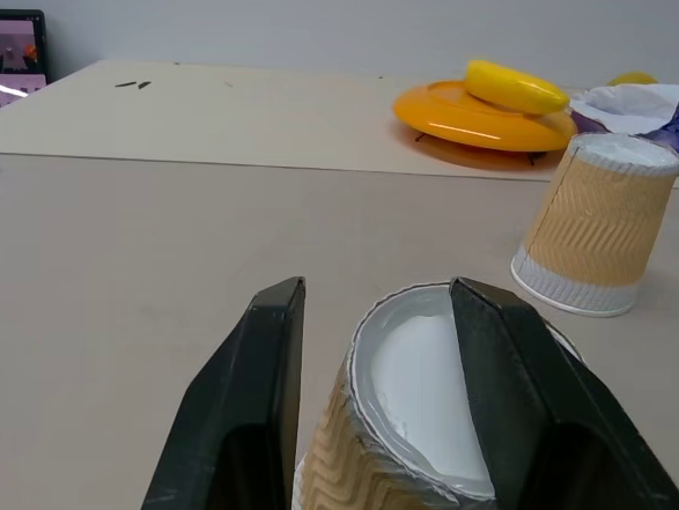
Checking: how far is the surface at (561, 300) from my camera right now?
roughly 25.6 cm

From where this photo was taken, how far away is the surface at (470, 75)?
roughly 47.5 cm

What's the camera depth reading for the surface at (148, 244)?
roughly 28.1 cm

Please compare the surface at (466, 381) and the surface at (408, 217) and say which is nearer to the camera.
the surface at (466, 381)

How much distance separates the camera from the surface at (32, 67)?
roughly 69.0 cm

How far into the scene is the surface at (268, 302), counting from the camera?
roughly 8.7 cm

